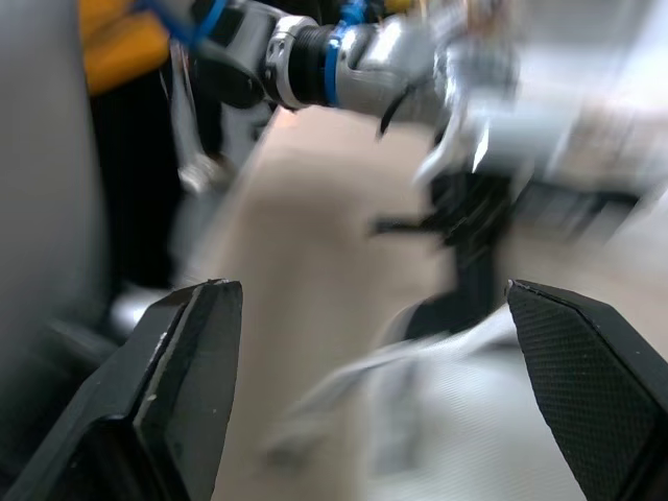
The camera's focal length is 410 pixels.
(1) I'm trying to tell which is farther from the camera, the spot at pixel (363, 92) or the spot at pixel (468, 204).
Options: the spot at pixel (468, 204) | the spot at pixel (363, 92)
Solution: the spot at pixel (363, 92)
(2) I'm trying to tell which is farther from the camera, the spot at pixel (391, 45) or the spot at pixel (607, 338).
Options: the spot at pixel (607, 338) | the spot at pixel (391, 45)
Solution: the spot at pixel (391, 45)
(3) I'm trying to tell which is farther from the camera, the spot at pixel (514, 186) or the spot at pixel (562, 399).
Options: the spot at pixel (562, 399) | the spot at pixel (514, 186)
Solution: the spot at pixel (514, 186)
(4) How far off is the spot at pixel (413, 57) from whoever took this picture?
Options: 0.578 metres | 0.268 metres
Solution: 0.268 metres
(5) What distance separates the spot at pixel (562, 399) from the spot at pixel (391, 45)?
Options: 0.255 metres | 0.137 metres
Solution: 0.255 metres
